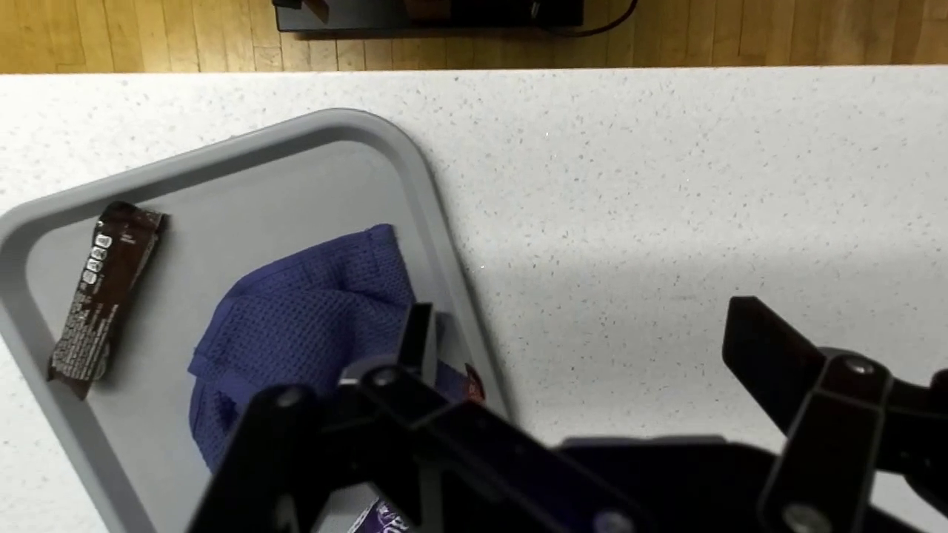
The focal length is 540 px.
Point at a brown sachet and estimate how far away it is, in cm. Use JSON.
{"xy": [107, 296], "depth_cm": 34.7}
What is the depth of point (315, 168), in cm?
36.2
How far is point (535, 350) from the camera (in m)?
0.40
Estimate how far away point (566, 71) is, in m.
0.36
